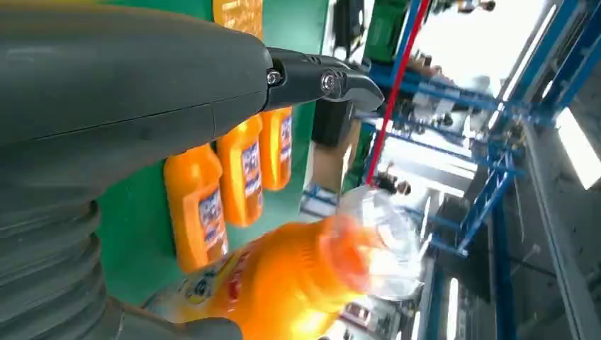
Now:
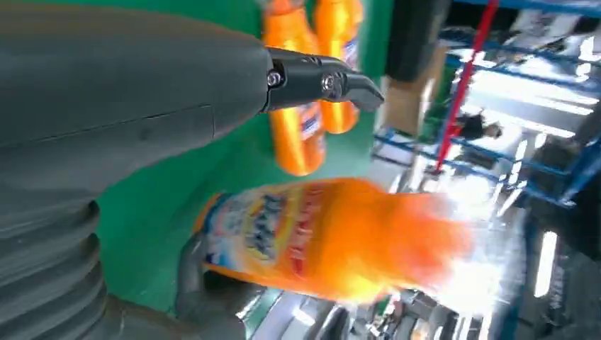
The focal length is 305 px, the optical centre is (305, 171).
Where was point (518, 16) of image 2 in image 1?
[414, 97]
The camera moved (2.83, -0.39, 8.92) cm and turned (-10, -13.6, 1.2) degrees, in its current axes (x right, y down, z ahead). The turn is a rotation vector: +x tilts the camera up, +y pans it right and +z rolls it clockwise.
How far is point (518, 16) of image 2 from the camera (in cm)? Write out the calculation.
Match in image 1: (414, 97)
Lens distortion: small
With the camera's turn undone = (414, 97) rotated by (10, 13.6, -1.2) degrees = (514, 19)
Disparity in x = 514 - 518 = -4 px, too small to triangulate
Estimated depth ≈ 201.5 cm
